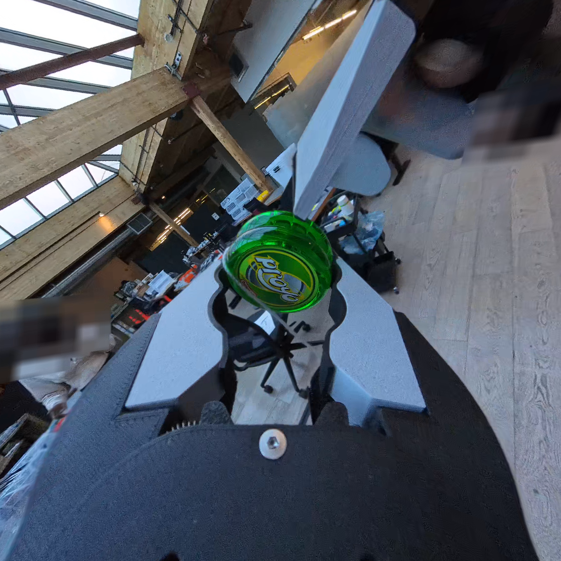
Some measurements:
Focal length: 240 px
Input: Compute the depth of the spot at [50, 121] in camera coordinates. Give it in m. Return JSON.
Output: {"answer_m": 3.00}
Input: Find the distance between the spot at [250, 395] and the camera. Give it in m. Return JSON.
Output: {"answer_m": 2.03}
Input: depth from camera for the spot at [304, 100]
Give it in m. Return JSON.
Output: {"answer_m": 4.65}
Input: What depth does the camera see the spot at [272, 546] at (m)? Return JSON.
Output: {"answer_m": 0.04}
